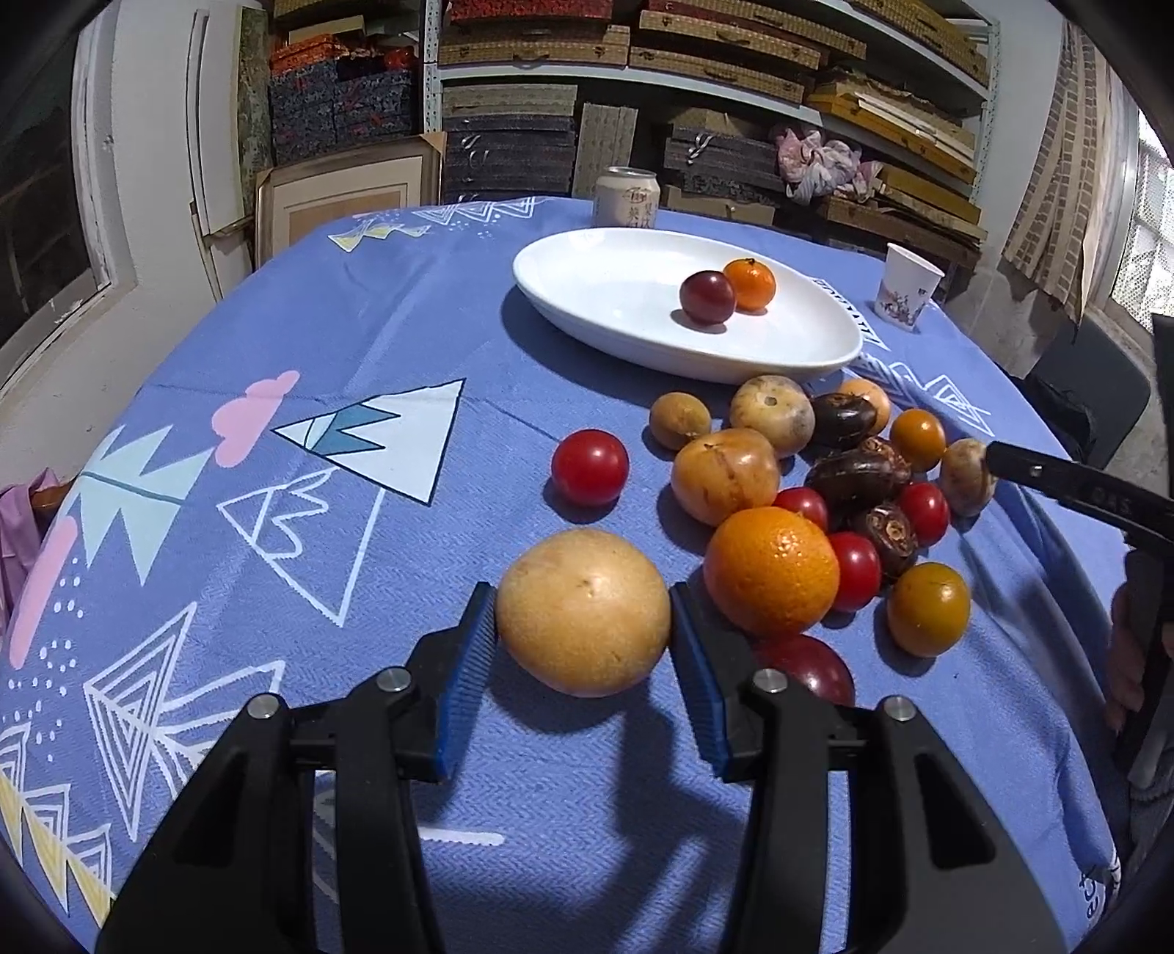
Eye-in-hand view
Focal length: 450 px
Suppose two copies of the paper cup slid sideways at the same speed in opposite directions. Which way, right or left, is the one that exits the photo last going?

Left

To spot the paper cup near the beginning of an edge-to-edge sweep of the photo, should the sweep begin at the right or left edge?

Right

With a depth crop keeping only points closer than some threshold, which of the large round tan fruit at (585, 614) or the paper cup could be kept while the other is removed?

The large round tan fruit

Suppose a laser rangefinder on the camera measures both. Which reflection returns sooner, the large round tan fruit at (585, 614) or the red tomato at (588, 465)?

The large round tan fruit

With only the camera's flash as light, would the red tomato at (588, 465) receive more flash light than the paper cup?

Yes

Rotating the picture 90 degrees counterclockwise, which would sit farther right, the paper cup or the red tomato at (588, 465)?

The red tomato

